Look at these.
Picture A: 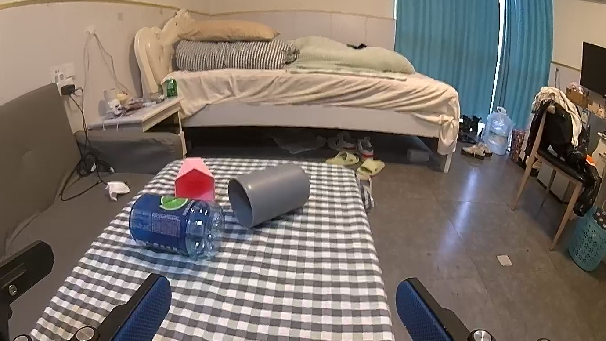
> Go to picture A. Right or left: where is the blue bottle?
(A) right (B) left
B
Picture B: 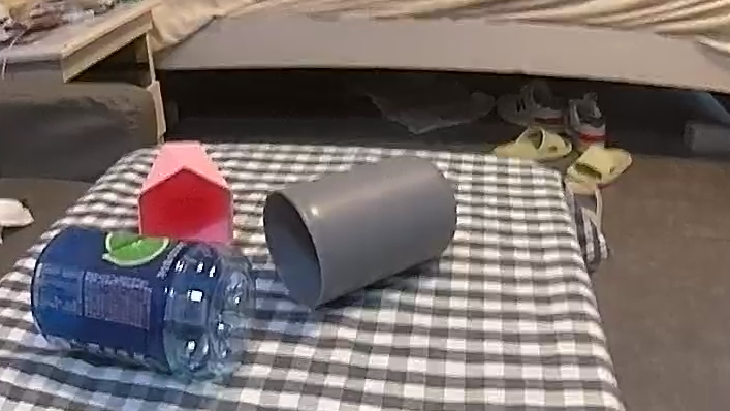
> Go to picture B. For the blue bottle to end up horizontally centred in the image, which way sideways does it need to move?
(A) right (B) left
A
